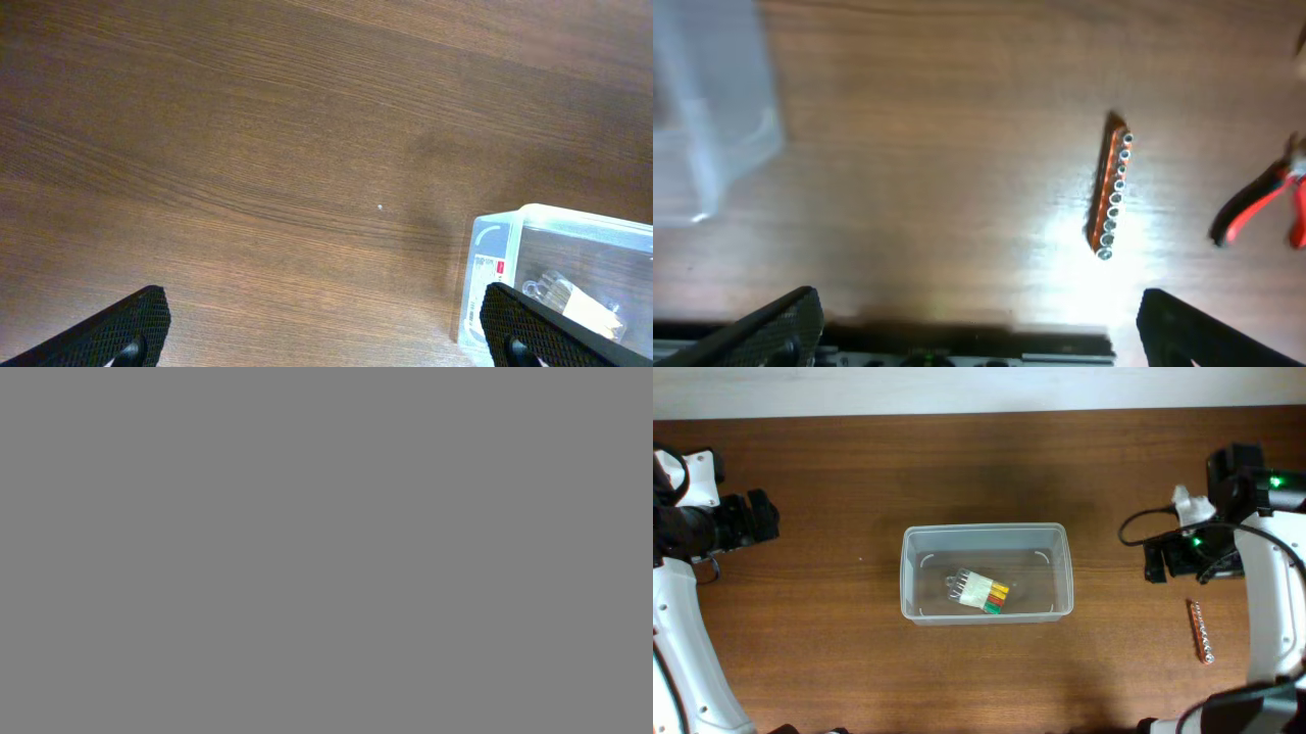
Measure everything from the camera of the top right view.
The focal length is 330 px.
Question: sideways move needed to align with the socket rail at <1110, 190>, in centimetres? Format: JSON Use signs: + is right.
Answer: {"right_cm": 11.1}

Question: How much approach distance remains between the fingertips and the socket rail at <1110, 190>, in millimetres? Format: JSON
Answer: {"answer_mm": 179}

